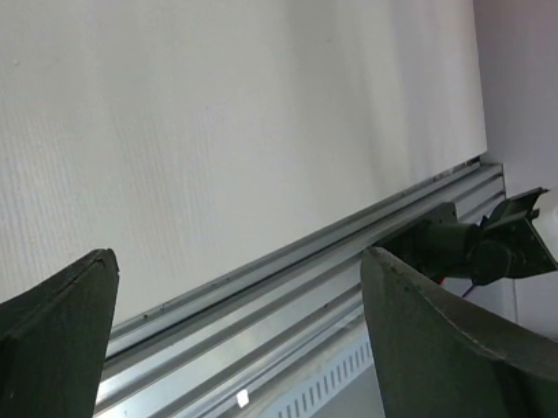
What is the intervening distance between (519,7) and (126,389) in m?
0.749

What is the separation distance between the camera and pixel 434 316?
3.85 inches

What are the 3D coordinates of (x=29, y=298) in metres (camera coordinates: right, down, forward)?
(-0.049, 0.018, 0.102)

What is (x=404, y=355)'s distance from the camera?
0.114 meters

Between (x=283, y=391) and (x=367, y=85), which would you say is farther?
(x=367, y=85)

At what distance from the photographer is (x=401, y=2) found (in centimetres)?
62.0

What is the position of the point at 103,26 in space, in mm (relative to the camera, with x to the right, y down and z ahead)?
(-110, -114, 321)

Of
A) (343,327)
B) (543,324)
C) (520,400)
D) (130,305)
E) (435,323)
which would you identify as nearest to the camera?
(520,400)

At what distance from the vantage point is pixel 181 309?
38.5 centimetres

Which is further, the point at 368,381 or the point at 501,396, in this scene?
the point at 368,381

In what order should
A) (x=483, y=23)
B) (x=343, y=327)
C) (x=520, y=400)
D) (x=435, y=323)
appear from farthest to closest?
(x=483, y=23) > (x=343, y=327) > (x=435, y=323) > (x=520, y=400)

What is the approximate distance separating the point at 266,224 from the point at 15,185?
21.2 cm

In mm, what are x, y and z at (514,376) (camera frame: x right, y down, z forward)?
(30, 21, 70)

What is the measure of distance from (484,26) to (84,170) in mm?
708

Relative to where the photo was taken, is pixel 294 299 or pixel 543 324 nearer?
pixel 294 299

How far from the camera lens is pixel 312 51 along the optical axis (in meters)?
0.489

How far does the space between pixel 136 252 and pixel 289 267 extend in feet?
0.560

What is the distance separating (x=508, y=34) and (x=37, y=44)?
2.361 ft

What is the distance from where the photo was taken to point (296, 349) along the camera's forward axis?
479mm

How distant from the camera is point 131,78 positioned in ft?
1.111

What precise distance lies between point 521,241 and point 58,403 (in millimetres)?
514

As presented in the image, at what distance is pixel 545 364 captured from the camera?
0.246 feet

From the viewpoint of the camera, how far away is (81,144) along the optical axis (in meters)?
0.311
